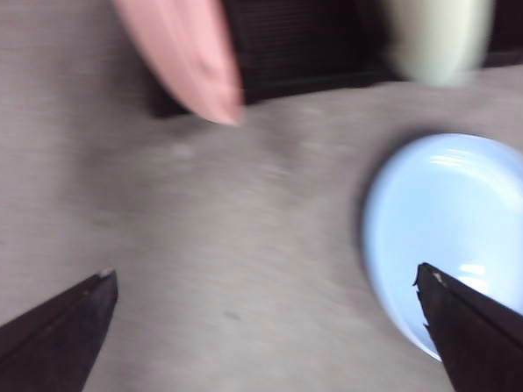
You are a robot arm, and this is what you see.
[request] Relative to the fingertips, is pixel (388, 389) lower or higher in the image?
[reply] lower
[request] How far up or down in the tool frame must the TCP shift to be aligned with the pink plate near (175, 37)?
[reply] up: 69mm
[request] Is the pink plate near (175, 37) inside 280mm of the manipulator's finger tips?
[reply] yes
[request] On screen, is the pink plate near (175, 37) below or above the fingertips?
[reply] above
